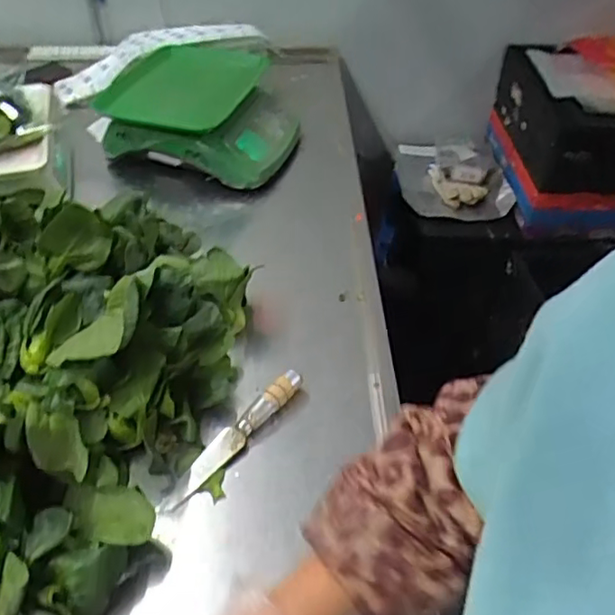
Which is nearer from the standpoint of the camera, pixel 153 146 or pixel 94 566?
pixel 94 566

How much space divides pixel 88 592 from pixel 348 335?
1.270 feet

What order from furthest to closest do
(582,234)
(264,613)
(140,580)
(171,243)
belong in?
(582,234) → (171,243) → (140,580) → (264,613)

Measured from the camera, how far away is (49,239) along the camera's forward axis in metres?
0.680

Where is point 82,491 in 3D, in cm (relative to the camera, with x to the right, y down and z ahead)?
(-20.1, 16.4, 55.1)

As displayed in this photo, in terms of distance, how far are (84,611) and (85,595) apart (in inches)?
0.48

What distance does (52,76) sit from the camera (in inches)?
53.29

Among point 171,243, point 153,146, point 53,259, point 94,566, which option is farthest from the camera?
point 153,146

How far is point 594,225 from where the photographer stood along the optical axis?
4.176 ft

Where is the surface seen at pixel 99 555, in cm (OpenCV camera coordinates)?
(-16.9, 20.1, 50.1)

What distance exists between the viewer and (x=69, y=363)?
0.545 m

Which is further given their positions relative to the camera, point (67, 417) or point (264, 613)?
point (67, 417)

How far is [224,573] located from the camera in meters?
0.564

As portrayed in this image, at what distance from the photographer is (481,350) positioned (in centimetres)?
130.8

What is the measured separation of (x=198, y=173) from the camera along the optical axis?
98.9cm

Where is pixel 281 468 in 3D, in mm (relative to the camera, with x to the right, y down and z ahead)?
(-26, 164, 628)

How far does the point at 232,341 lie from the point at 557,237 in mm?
829

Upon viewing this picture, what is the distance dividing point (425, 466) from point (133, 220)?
52.8 cm

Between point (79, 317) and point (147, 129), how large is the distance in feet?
1.411

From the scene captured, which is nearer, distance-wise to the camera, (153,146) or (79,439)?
(79,439)

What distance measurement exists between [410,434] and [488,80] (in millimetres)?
1163

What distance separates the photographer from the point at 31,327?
586 mm

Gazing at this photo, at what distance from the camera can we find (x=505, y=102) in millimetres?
1341
